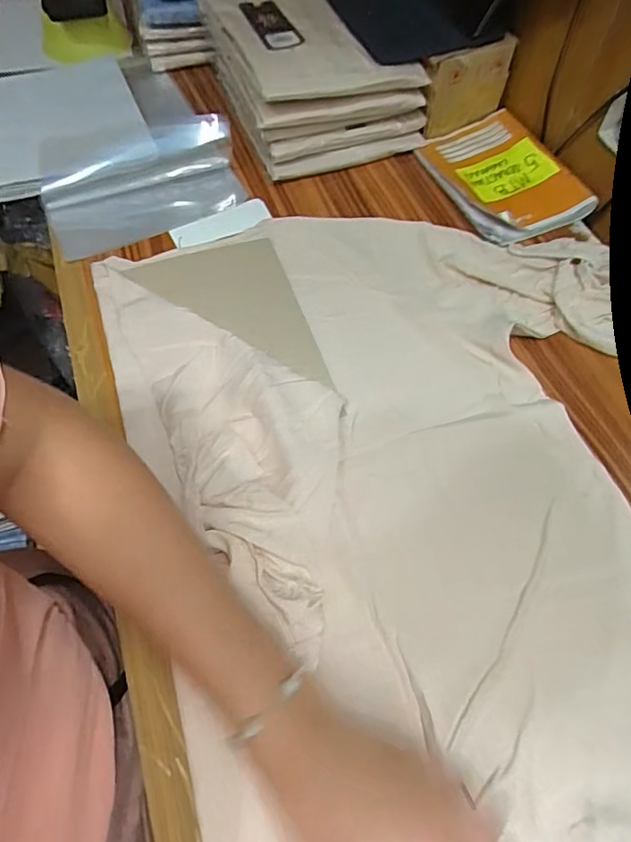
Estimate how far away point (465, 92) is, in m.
0.645
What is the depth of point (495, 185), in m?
0.629
